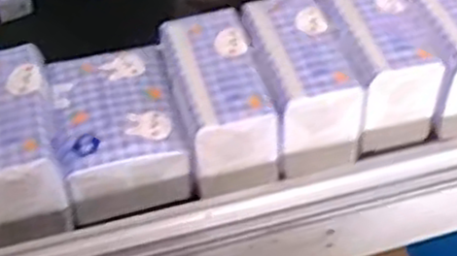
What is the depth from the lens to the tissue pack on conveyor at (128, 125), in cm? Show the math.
Opposite edges: (95, 55), (137, 212)
True size across the view ≈ 12.6 cm
Apparent size = √((137 − 95)² + (212 − 55)²) = 163 px
Focal length ≈ 750 px
Depth = focal length × true size / apparent size = 750 × 12.6 / 163 = 58.0 cm
